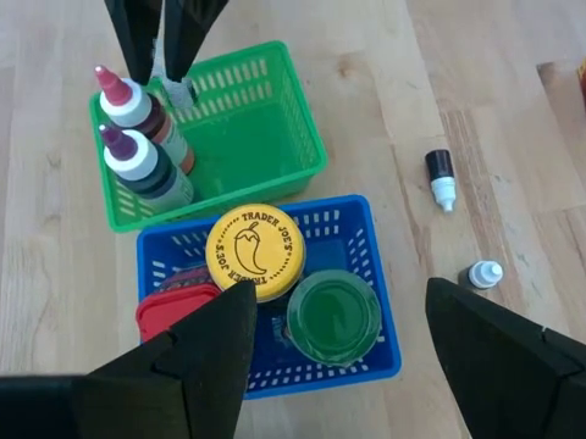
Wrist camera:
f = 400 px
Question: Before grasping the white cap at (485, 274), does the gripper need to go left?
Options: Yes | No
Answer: No

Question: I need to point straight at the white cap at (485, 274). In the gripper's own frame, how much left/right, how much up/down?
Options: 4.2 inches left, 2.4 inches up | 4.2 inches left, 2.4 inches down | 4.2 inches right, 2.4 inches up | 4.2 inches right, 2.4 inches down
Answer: 4.2 inches right, 2.4 inches down

